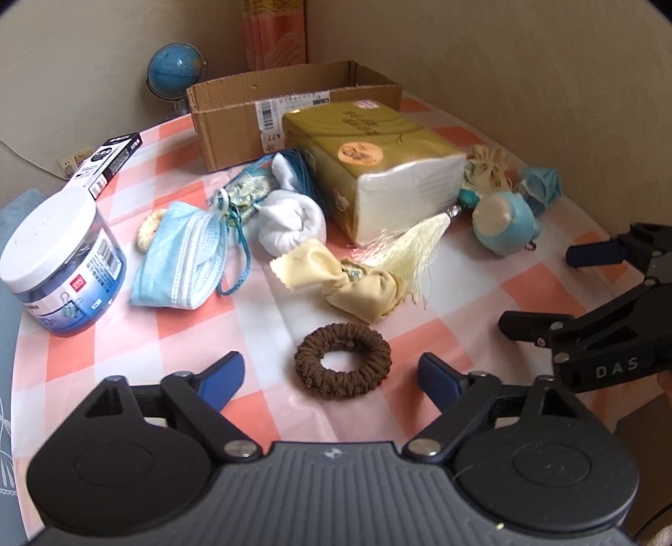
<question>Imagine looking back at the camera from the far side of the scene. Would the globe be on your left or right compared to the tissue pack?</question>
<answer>Right</answer>
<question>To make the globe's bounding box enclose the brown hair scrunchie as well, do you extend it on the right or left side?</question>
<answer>Right</answer>
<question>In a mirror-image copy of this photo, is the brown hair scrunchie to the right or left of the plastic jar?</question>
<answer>Left</answer>
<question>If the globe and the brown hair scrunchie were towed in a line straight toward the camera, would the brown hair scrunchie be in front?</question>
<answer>Yes</answer>
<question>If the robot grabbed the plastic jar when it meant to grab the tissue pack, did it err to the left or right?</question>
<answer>Left</answer>
